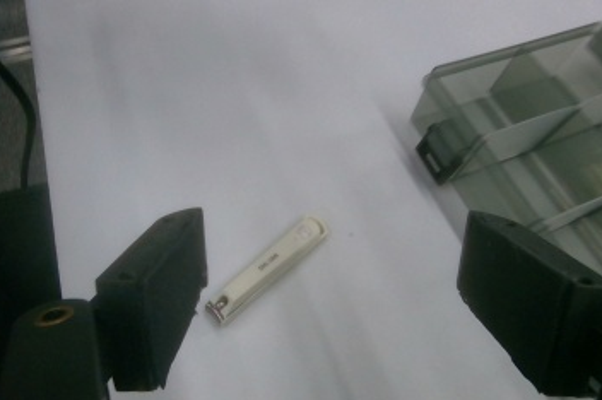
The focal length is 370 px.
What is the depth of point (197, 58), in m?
0.245
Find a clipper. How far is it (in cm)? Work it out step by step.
Location: (269, 267)
Edge pixels: (214, 315), (322, 220)
Size in the image = sqrt((322 - 214)**2 + (315 - 220)**2) = 144 px
Actual size ~ 7.1 cm
Distance = focal length * actual size / size in the image = 370 * 7.1 / 144 = 18.2 cm
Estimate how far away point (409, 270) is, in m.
0.192
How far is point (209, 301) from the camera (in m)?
0.168
